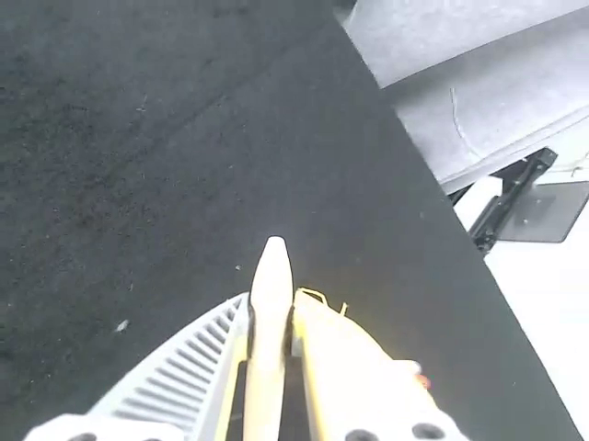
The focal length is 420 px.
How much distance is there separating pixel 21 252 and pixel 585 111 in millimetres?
600

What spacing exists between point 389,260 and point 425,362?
0.116 m

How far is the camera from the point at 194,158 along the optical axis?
31.4 cm

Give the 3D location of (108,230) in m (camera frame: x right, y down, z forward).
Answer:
(-0.120, 0.010, 0.285)

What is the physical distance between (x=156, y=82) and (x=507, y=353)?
47.3 cm

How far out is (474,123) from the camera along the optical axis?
1.894 ft

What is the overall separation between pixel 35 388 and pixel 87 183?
0.440 feet

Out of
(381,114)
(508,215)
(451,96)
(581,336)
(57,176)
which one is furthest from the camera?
(508,215)

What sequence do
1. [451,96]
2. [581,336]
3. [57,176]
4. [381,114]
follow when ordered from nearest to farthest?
[57,176], [381,114], [451,96], [581,336]

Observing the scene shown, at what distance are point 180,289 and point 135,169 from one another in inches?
3.65

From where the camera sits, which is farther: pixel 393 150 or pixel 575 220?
pixel 575 220

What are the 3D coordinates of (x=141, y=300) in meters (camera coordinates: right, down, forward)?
(-0.101, 0.060, 0.295)

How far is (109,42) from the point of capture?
28.7 centimetres

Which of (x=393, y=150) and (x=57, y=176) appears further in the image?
(x=393, y=150)

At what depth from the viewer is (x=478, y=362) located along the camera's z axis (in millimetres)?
464

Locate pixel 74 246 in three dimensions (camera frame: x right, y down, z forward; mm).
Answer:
(-138, 20, 276)

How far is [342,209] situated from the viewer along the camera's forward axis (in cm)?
37.9

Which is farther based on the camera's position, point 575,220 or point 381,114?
point 575,220

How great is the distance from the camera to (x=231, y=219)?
1.076 ft

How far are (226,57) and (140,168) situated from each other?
111 mm

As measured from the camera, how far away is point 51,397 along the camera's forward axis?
10.58 inches

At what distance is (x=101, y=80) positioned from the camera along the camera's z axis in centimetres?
28.5

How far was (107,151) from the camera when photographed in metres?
0.286
